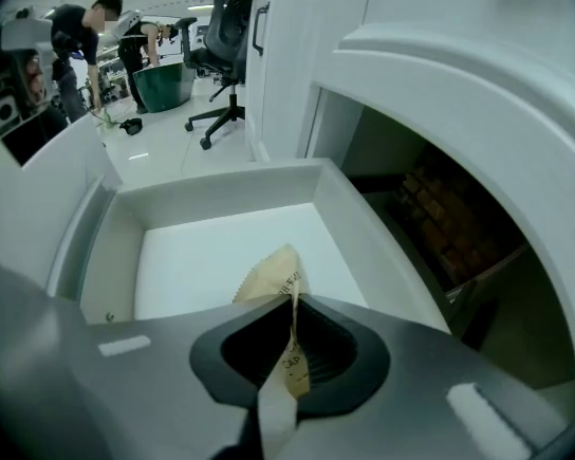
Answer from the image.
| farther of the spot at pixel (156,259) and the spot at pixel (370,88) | The spot at pixel (156,259). |
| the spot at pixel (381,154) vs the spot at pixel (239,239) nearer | The spot at pixel (239,239). |
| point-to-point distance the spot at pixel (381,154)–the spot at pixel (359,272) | 18.0 cm. |
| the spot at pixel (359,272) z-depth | 13.7 cm. |
